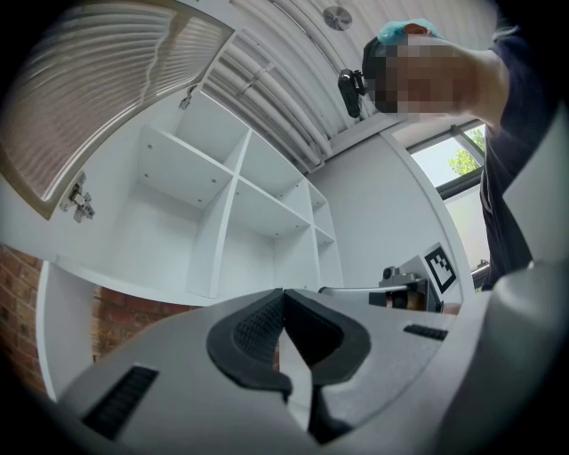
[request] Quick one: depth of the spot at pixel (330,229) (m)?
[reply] ~0.866 m
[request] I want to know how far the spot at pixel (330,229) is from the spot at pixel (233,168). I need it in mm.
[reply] ~699 mm
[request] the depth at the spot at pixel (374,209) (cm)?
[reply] ~101.2 cm
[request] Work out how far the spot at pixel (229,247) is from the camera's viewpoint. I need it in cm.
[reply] ~52.2 cm
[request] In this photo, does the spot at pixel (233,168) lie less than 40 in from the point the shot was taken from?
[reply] Yes
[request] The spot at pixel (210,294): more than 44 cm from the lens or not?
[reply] No
